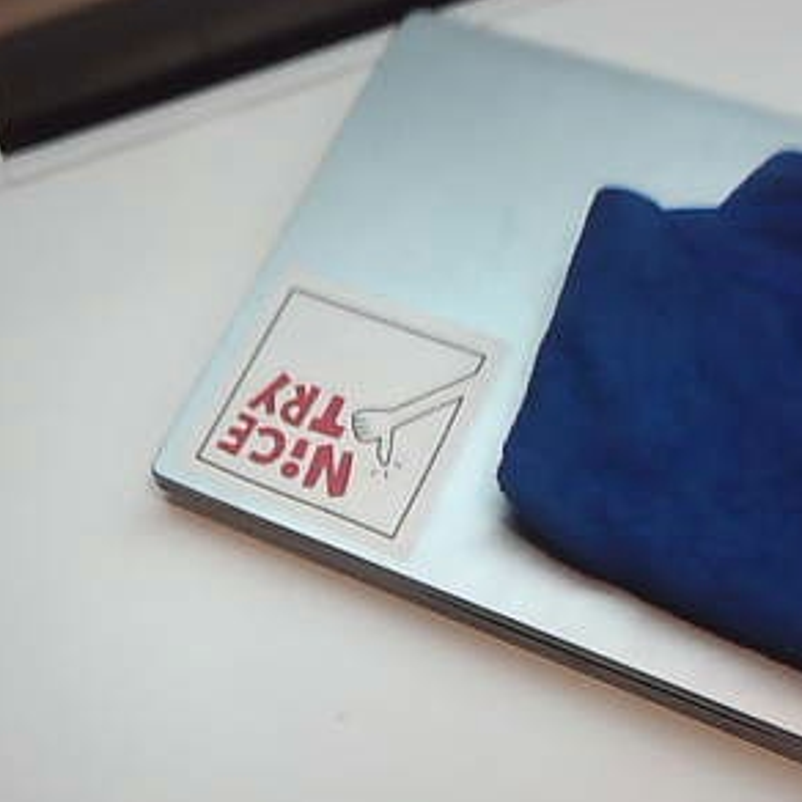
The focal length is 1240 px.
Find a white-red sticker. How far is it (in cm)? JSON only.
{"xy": [344, 410], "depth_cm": 43.8}
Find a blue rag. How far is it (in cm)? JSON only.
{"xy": [789, 429], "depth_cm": 39.9}
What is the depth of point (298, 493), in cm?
42.7
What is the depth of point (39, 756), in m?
0.416
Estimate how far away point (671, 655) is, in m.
0.391
